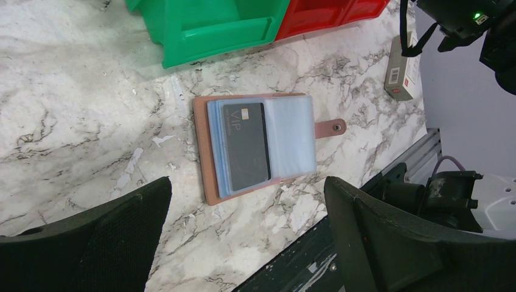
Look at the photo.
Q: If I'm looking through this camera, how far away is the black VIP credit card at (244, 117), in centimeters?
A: approximately 27.0 cm
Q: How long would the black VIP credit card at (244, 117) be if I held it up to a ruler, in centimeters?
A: approximately 8.5 cm
